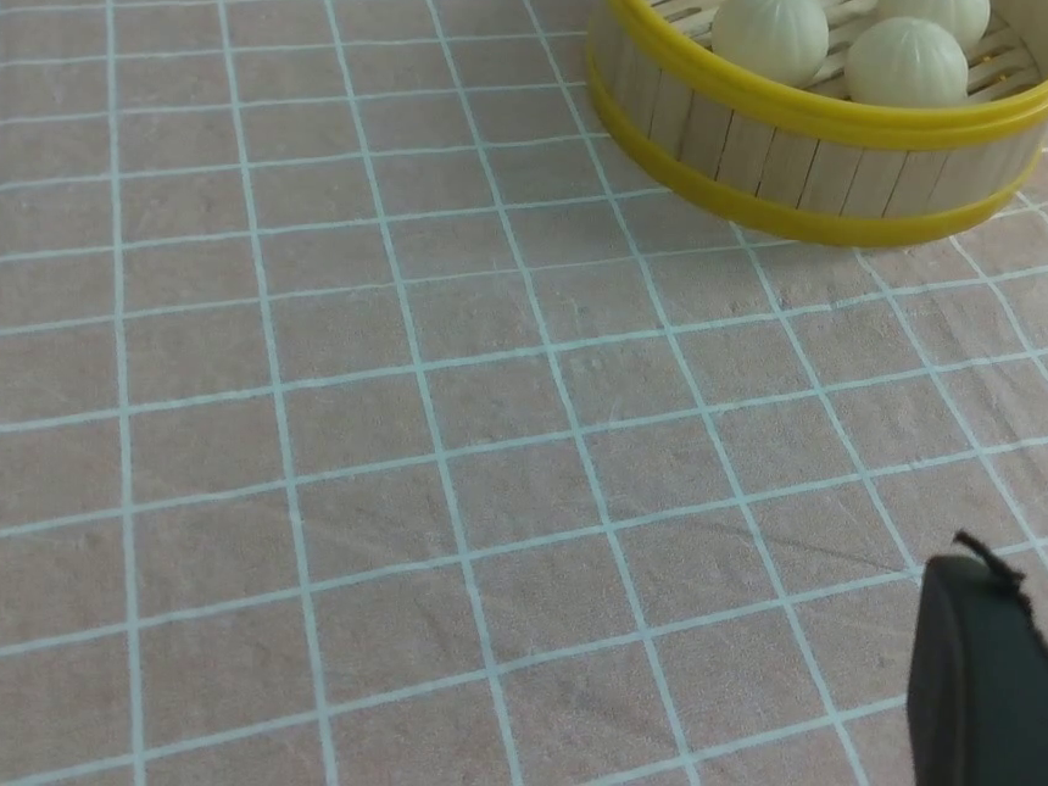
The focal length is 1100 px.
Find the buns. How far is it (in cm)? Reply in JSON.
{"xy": [770, 29], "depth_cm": 47.1}
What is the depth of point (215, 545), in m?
0.346
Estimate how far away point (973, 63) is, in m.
0.522
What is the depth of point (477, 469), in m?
0.380
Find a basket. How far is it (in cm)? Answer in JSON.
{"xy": [824, 165], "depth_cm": 45.1}
